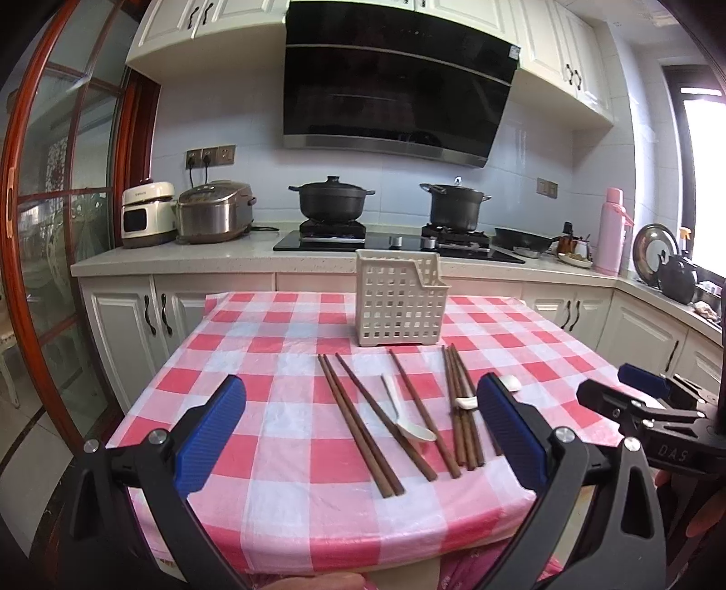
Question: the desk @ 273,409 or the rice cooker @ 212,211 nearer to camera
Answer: The desk

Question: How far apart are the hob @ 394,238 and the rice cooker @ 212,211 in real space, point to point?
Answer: 59.0 cm

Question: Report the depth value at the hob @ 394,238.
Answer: 79.8 cm

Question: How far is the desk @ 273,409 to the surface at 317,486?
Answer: 12.0 cm

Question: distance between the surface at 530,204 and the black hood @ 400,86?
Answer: 96.0 cm

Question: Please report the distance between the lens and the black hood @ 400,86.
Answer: 84.2 cm

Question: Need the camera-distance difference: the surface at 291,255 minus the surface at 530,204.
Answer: -62.0 cm

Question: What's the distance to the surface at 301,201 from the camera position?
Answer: 88.3 cm

